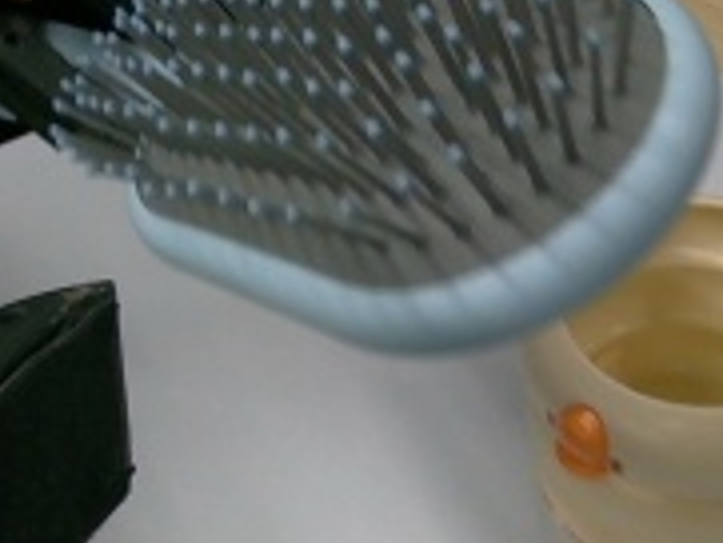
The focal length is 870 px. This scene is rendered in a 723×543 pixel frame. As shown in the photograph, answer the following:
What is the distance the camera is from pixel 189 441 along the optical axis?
36.6 centimetres

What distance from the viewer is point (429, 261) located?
0.378 ft

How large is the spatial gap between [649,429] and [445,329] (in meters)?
0.12

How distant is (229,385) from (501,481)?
0.13 meters

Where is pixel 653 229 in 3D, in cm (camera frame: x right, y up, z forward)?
(3.8, 0.5, 11.1)

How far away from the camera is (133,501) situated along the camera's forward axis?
352 mm

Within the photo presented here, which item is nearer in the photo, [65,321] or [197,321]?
[65,321]

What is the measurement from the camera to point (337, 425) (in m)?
0.36

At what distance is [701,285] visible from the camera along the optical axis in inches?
10.83

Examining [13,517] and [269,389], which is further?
[269,389]

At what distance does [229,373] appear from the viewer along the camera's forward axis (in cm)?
38.7

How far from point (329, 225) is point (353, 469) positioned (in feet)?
0.75

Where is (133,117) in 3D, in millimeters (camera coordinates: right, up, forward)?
(-45, 31, 178)

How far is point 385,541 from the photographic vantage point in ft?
1.04

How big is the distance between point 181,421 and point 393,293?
0.28m

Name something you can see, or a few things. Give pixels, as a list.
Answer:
- light-blue hairbrush (417, 141)
- cream ribbed cup (705, 405)

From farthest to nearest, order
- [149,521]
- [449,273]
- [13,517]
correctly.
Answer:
[149,521]
[449,273]
[13,517]

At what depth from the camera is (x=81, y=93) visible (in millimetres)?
184
